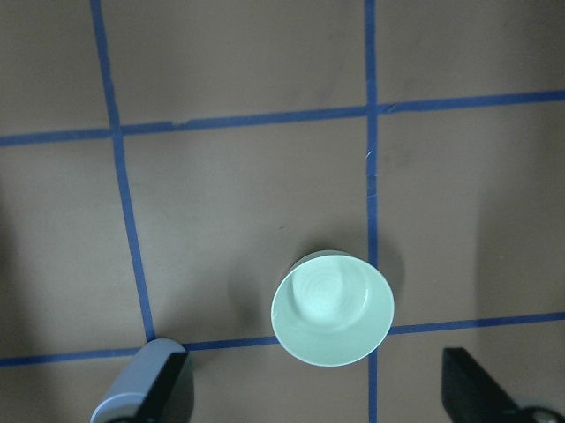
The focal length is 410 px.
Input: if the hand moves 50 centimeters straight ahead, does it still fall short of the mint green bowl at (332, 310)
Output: no
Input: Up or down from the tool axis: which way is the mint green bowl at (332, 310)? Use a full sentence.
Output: To aim directly at the mint green bowl at (332, 310), the end effector must shift, in its own frame, down.
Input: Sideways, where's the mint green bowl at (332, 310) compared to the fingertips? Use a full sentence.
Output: The horizontal offset in the image from the tool tip to the mint green bowl at (332, 310) is 0.039 meters right.
